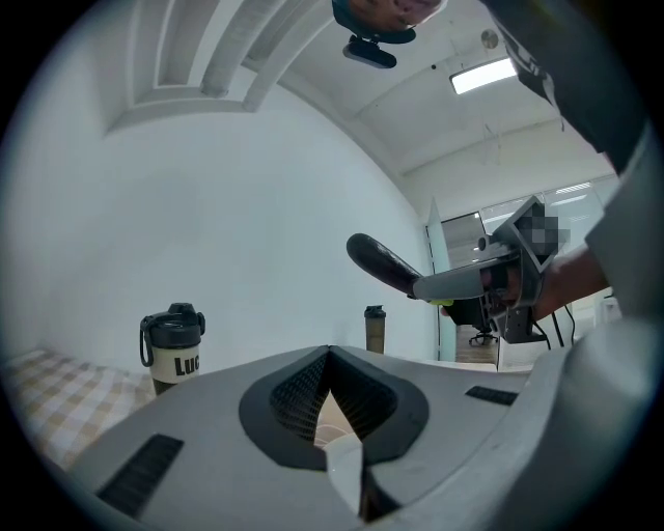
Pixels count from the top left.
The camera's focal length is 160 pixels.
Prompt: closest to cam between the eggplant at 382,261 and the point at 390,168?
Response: The eggplant at 382,261

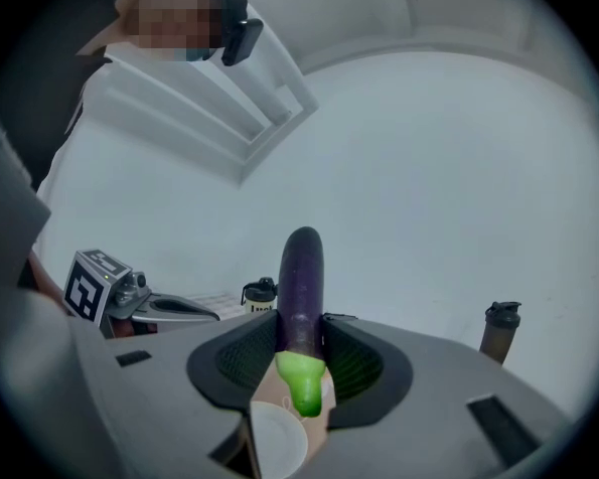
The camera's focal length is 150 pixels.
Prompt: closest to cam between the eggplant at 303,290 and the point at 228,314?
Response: The eggplant at 303,290

